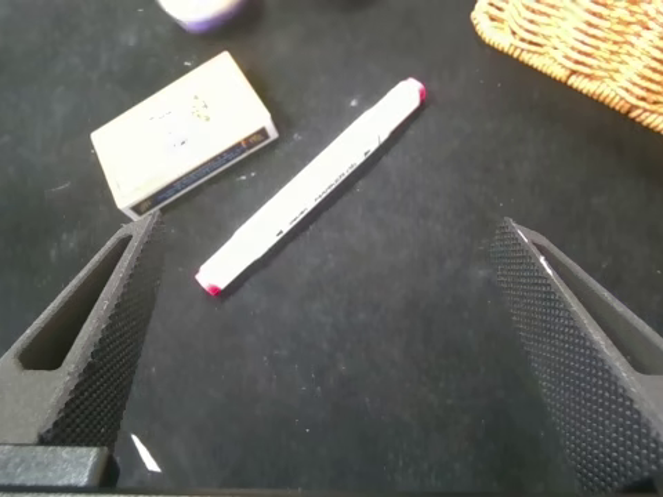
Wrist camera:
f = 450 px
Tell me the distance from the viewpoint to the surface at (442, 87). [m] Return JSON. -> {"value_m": 0.244}
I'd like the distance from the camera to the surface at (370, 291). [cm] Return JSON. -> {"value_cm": 20.9}
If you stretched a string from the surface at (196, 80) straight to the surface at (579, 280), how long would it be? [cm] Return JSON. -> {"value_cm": 23.0}
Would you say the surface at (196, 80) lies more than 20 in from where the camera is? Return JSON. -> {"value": false}
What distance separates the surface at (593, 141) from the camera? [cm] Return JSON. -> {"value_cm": 21.9}
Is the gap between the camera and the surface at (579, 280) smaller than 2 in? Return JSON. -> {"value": false}
